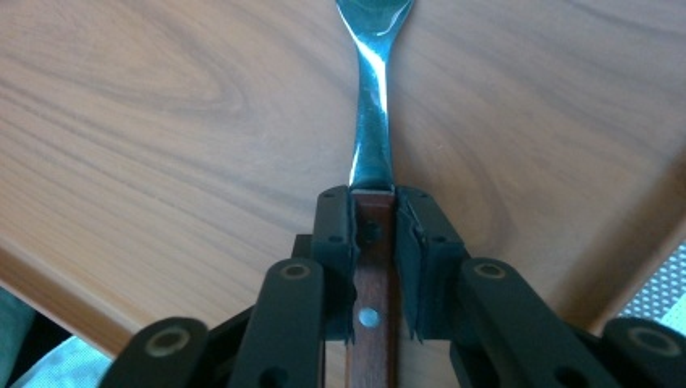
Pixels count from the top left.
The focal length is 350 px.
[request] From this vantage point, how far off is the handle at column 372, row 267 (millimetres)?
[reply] ~91 millimetres.
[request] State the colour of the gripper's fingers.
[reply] The gripper's fingers are black.
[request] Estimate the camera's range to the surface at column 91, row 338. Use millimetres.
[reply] ~150 millimetres.
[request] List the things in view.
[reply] In view are a black two-fingered gripper, a shiny metal utensil with a riveted brown handle, and a wood-grain surface with a raised edge.
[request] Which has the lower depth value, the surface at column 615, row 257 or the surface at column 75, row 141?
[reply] The surface at column 615, row 257.
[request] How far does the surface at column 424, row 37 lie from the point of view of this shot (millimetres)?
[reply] ~100 millimetres.
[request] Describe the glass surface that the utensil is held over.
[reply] The surface is not glass; it has a brown wood-grain look.
